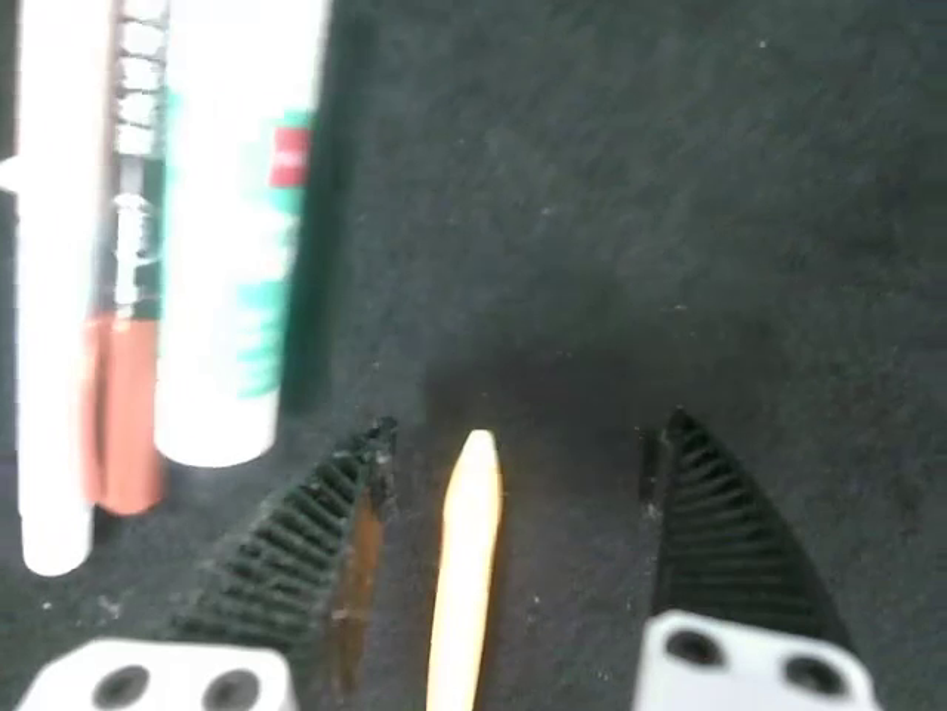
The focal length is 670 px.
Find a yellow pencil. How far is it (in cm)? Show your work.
Pixel: (462, 563)
Endpoints: (438, 568), (491, 573)
Size in pixels = √((491 - 438)² + (573 - 568)²) = 53 px
True size ≈ 1.1 cm
Distance = focal length · true size / size in pixels = 670 · 1.1 / 53 = 13.9 cm
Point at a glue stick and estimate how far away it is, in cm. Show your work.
Pixel: (238, 239)
Endpoints: (162, 223), (296, 236)
Size in pixels = √((296 - 162)² + (236 - 223)²) = 135 px
True size ≈ 2.0 cm
Distance = focal length · true size / size in pixels = 670 · 2.0 / 135 = 9.9 cm
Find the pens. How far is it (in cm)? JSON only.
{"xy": [82, 296], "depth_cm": 11.2}
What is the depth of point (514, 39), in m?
0.110
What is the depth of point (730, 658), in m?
0.075
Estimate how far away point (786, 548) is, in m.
0.094
